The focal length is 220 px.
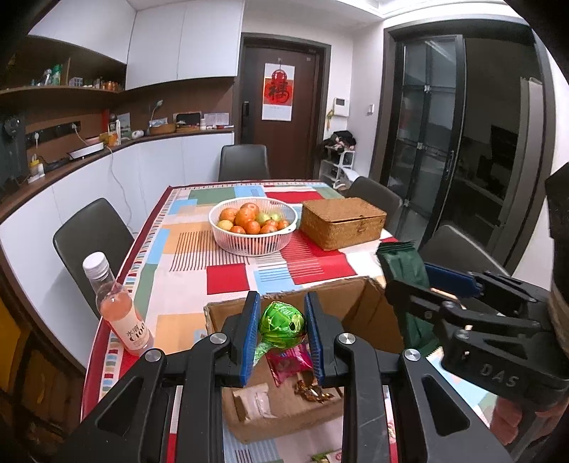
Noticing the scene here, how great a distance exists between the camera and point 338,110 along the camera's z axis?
6.743 ft

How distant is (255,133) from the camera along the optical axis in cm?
218.0

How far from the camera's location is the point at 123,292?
0.260 metres

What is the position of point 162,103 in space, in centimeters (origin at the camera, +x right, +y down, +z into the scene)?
(-114.9, -132.9, 156.0)

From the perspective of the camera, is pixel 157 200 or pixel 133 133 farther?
pixel 157 200

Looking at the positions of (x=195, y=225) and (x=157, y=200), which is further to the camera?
(x=157, y=200)

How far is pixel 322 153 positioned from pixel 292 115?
55.3 centimetres

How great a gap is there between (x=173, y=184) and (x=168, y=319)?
1741 millimetres

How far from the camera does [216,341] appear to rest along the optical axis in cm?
7.7

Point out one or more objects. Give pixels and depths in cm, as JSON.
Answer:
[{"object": "golden candy", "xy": [313, 390], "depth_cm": 26.8}, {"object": "lidded wicker box", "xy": [343, 221], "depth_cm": 59.1}, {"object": "open cardboard box", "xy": [359, 303], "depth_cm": 32.4}, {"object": "pink drink bottle", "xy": [117, 306], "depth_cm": 24.3}, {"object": "patterned tablecloth", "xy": [228, 278], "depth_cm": 49.5}, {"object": "white packet", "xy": [254, 399], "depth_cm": 24.4}]

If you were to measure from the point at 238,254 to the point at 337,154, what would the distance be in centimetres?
192.0

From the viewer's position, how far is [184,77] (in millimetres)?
1302

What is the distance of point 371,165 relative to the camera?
1.882 metres

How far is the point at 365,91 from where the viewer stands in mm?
1715

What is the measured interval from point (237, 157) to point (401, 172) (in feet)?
4.622

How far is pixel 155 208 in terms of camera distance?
31.71 inches

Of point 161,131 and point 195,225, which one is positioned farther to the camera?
point 161,131

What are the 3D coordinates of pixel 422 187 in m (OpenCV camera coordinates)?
(1.116, -0.432, 1.442)
